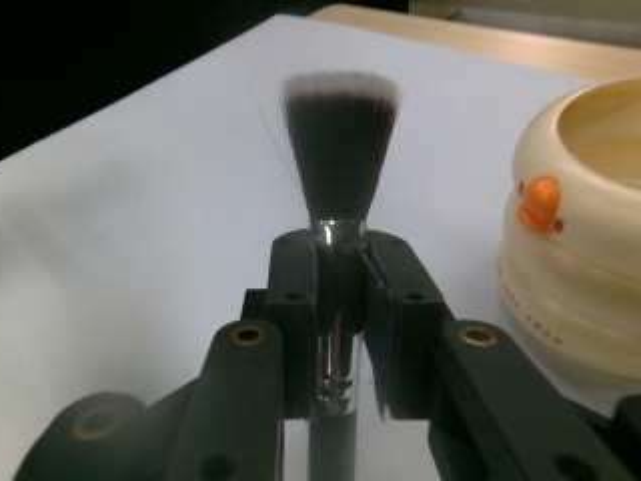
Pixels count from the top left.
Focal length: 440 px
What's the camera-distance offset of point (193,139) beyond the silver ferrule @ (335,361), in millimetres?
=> Roughly 323 mm
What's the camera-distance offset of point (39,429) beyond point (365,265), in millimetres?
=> Roughly 142 mm
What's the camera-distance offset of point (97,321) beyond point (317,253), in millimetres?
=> Roughly 188 mm
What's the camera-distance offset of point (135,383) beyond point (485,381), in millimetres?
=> Roughly 180 mm
